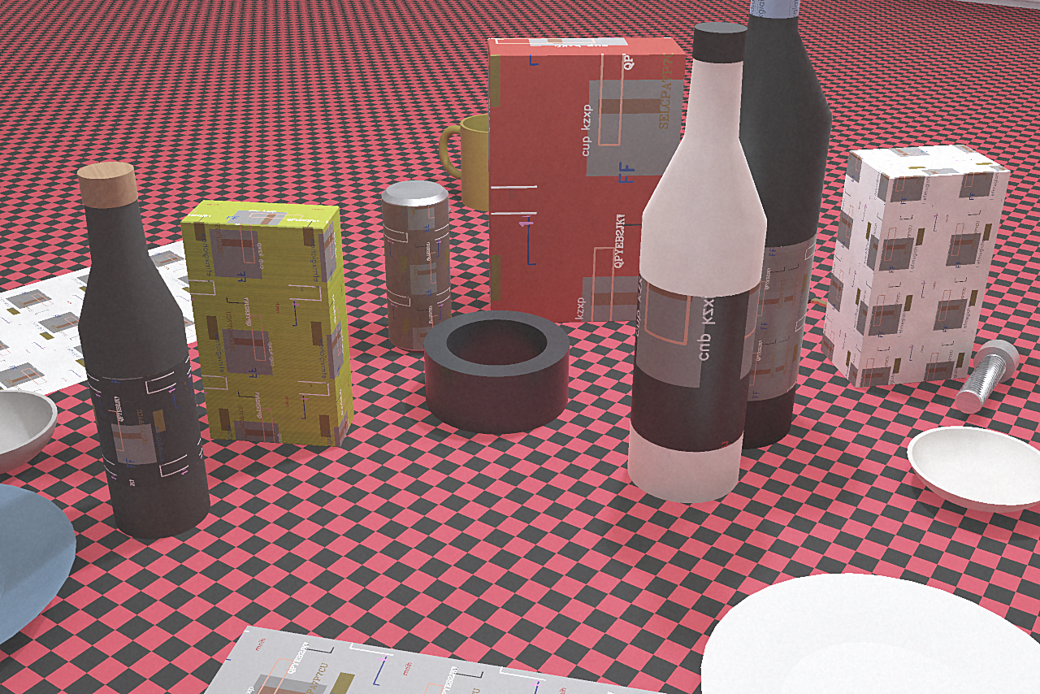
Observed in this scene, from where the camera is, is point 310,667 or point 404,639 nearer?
point 310,667

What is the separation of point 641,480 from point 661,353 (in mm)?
100

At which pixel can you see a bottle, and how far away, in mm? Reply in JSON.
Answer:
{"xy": [698, 291], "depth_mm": 675}

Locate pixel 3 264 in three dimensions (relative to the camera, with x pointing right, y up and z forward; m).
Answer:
(-0.500, 0.080, 1.092)

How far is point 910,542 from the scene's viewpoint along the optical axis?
0.709 m

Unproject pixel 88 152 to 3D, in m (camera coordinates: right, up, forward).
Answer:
(-0.538, 0.243, 1.407)

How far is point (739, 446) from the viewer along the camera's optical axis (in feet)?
2.454

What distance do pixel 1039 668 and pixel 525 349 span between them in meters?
0.432

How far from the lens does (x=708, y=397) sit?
0.708 metres

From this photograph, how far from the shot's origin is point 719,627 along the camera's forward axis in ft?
2.001

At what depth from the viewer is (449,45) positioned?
6.424 ft

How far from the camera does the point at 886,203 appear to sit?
81.3 cm

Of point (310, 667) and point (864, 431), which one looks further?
point (864, 431)

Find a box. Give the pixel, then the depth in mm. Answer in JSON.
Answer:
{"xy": [912, 262], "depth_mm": 840}

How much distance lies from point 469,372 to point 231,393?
16.7 cm

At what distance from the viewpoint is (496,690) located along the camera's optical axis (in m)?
0.561

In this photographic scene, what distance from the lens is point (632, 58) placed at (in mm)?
882

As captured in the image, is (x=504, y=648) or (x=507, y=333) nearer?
(x=504, y=648)

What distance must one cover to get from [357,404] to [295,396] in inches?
3.09
